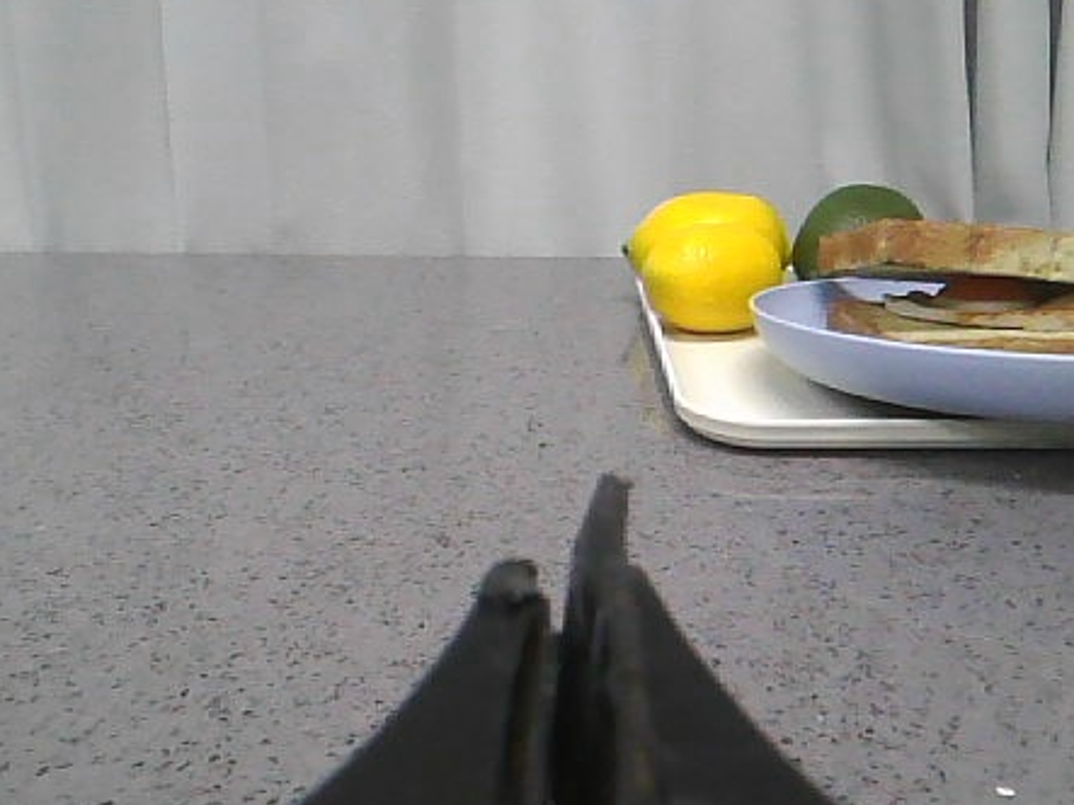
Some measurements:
Operator: To grasp the lemon seen at (x=704, y=272), what opening width is needed, in cm? No need to be exact. Don't use digits.
Robot: Seven centimetres
Operator: Give me the range from the camera to the sandwich. Answer in cm. No need to be exact. Don't use digits.
Robot: Fifty centimetres
Operator: the depth at the white tray, in cm? No need to be exact. Don't use digits.
Robot: Fifty-two centimetres
